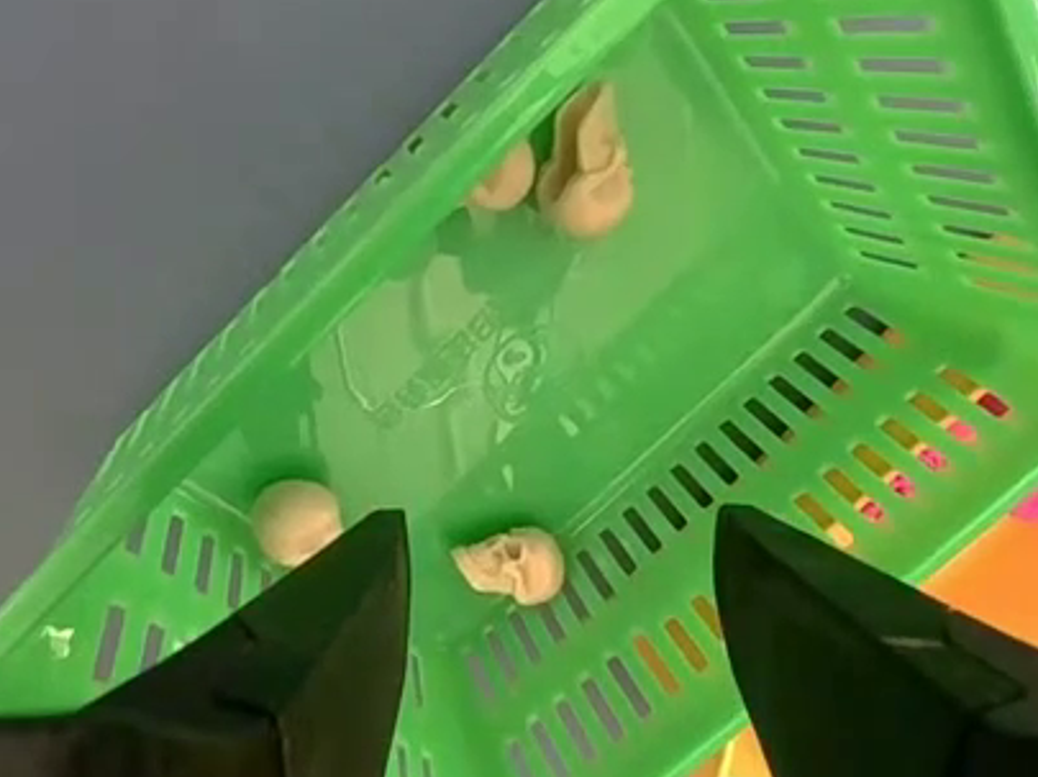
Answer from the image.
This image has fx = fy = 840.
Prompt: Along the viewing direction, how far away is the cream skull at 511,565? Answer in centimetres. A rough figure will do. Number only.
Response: 17

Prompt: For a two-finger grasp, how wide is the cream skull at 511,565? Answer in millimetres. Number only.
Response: 19

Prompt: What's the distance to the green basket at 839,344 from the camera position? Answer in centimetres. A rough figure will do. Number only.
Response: 17

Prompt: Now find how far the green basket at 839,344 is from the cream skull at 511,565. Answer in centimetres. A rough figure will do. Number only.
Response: 8

